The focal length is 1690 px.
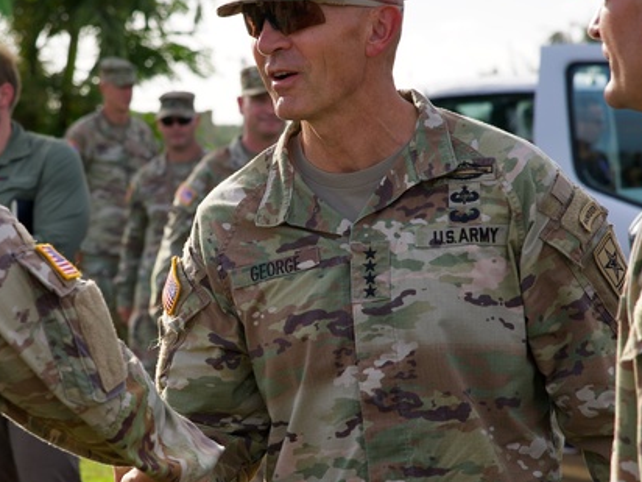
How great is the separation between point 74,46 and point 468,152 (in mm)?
21225

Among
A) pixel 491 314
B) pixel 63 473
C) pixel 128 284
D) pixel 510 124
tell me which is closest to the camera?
pixel 491 314

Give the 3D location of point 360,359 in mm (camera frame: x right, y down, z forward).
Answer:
(82, 247, 3535)

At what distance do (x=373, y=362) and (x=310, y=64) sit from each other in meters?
0.67

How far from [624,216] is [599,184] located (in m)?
0.42

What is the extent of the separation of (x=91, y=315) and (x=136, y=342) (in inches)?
292

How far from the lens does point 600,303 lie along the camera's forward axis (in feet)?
11.4

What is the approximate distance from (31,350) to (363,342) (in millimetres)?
1039

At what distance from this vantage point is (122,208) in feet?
45.0

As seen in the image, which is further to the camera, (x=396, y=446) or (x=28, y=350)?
(x=396, y=446)

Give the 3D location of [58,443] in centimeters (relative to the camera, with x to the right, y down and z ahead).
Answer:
(-45, 35, 289)

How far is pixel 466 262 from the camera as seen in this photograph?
3.55 metres

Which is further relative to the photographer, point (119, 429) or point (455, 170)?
point (455, 170)

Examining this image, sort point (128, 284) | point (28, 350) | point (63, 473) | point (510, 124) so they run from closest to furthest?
point (28, 350) → point (63, 473) → point (128, 284) → point (510, 124)

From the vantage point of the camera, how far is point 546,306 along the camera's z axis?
11.6 ft

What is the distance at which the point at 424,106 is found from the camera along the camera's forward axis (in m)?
3.75

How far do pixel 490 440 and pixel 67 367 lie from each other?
3.71 ft

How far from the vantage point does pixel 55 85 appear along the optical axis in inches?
952

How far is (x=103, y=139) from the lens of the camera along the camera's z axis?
45.4 ft

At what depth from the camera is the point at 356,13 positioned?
3717 mm

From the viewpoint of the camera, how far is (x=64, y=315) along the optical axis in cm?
270

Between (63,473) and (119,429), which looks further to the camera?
(63,473)

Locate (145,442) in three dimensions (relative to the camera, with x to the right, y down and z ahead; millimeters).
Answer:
(-301, 345, 2890)
